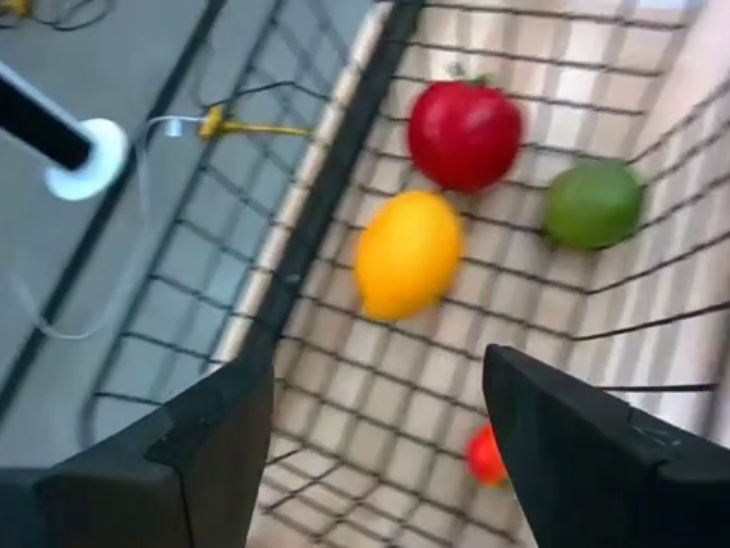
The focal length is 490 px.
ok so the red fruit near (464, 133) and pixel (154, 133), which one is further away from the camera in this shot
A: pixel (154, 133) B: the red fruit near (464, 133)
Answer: A: pixel (154, 133)
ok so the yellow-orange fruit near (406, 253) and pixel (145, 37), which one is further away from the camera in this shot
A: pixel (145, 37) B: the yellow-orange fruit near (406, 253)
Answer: A: pixel (145, 37)
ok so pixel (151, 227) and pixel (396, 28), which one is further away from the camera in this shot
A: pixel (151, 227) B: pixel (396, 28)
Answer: A: pixel (151, 227)
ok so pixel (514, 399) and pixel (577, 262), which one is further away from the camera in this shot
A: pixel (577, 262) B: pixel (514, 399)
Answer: A: pixel (577, 262)
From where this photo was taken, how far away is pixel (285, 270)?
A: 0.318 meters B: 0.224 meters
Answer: A: 0.318 meters
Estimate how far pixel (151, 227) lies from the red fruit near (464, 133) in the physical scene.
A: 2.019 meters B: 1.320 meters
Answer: B: 1.320 meters
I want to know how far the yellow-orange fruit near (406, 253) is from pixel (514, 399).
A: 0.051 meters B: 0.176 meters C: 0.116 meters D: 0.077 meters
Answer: B: 0.176 meters
